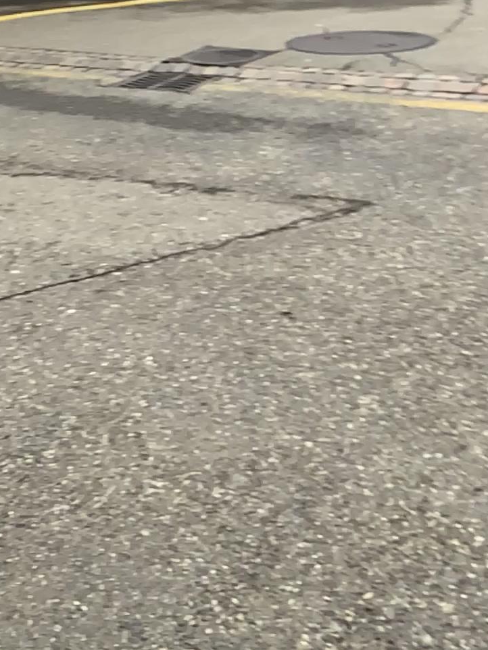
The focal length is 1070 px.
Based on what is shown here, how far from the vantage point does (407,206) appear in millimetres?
4081

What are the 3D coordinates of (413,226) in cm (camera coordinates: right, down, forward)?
(62, -36, 389)

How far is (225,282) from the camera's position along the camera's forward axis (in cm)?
356

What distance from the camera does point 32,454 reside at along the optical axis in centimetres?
271

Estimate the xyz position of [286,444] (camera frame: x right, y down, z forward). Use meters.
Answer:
(0.10, 0.29, 2.68)

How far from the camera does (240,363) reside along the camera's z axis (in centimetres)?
306

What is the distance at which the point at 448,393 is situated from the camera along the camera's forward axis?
2.84 meters

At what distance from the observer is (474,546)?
2.30m

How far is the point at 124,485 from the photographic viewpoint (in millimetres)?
2573

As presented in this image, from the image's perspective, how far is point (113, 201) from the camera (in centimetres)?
432

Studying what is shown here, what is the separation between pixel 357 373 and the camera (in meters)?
2.96
